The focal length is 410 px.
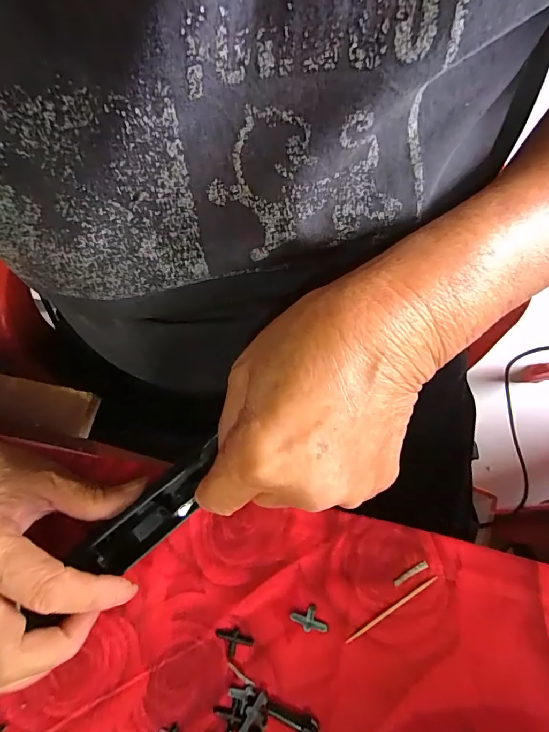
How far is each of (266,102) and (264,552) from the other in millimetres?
229

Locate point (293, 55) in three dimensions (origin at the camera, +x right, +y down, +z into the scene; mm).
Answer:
(6, -102, 133)

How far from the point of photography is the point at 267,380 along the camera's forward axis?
0.524 feet

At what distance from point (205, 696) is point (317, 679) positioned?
0.202 feet

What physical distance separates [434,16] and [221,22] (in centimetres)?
6.6

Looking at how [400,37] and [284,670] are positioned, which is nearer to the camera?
[400,37]

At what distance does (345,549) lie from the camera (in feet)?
0.788

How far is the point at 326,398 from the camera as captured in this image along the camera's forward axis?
0.501 feet

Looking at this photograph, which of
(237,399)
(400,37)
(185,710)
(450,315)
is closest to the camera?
(400,37)

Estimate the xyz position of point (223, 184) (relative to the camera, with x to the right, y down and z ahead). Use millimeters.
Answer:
(-21, -74, 166)

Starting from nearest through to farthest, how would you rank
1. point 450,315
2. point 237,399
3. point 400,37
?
point 400,37
point 450,315
point 237,399

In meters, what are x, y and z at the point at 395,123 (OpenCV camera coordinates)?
(0.047, -0.095, 0.158)

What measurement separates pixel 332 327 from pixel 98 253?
11.1 cm

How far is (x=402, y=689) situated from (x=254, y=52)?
0.988 ft

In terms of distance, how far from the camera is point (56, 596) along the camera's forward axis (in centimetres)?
18.8

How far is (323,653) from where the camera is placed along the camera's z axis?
22.5 cm

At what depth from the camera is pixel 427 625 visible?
0.748 ft

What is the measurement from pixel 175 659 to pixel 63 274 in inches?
8.51

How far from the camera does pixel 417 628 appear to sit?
228mm

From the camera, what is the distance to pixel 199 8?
0.110 metres

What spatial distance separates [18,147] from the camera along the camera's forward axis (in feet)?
0.534

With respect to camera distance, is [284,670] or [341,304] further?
[284,670]
